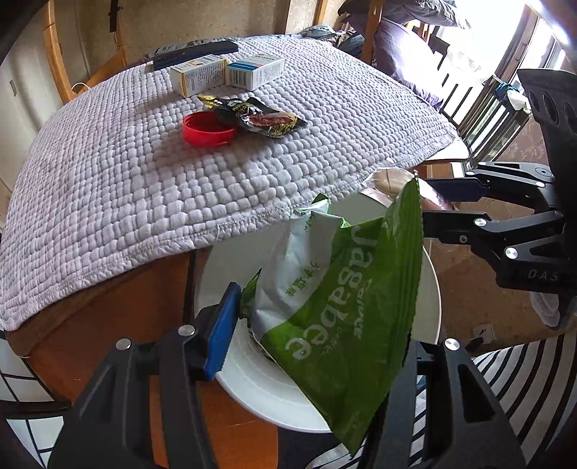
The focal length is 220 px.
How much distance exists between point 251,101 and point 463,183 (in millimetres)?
203

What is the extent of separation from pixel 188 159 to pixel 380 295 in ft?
0.540

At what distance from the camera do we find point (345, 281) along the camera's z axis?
0.091 meters

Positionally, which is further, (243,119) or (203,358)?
(243,119)

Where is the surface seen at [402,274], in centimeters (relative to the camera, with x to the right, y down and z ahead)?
(3.7, 1.2, 6.3)

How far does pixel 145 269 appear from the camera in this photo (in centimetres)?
12.4

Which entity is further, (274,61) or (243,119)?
(274,61)

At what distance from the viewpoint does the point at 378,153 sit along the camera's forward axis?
0.628 feet

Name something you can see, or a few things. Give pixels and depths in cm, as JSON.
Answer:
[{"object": "green snack bag", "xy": [342, 288], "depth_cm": 9.0}]

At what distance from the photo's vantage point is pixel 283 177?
0.158 m

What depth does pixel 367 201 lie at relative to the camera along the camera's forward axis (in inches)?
10.63

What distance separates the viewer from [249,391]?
0.578ft

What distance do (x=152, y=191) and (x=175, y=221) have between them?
0.038 meters

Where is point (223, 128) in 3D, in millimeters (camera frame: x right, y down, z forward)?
(-53, -89, 162)

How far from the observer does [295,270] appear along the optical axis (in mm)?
102

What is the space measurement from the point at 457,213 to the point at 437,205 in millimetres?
32

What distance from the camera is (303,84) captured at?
0.242m

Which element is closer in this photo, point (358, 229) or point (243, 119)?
point (358, 229)
